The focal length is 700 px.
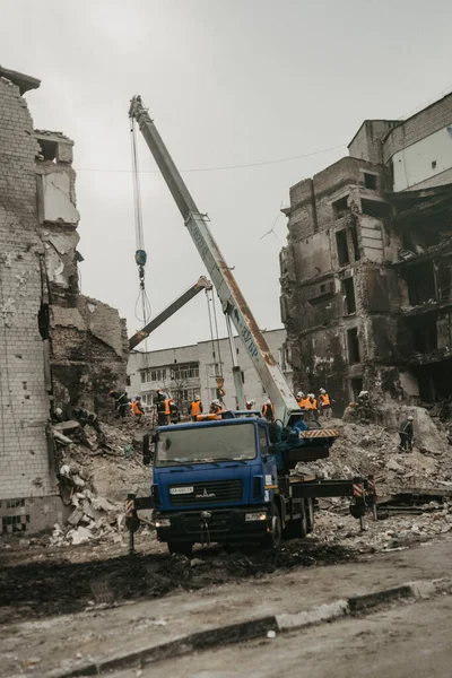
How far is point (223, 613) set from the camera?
675 centimetres

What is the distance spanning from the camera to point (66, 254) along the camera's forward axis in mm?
22859

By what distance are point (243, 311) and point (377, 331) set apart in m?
22.8

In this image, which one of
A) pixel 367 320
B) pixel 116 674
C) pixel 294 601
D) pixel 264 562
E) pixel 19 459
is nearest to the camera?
pixel 116 674

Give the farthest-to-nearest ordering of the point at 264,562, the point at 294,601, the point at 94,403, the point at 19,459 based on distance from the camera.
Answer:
the point at 94,403 → the point at 19,459 → the point at 264,562 → the point at 294,601

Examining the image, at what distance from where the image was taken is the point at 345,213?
39.9 m

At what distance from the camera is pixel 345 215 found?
3959 cm

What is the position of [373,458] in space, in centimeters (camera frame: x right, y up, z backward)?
(490, -396, -2330)

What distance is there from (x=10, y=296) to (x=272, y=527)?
8.15m

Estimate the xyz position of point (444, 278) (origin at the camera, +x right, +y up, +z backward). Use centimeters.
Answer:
(1161, 321, -3725)

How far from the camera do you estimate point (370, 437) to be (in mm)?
25953

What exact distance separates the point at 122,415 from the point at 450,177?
2516 centimetres

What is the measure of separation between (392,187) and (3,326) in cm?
3189

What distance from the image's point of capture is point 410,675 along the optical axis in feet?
15.6

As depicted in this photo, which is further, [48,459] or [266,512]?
[48,459]

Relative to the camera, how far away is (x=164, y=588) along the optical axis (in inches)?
329

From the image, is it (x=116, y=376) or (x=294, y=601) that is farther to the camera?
(x=116, y=376)

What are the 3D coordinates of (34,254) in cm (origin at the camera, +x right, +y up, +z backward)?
(-430, 189, -1573)

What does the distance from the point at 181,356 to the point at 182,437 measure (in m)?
52.9

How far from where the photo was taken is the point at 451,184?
37.0 meters

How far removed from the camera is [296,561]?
985 cm

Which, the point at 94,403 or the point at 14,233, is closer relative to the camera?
the point at 14,233

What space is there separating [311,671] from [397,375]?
34.2 metres
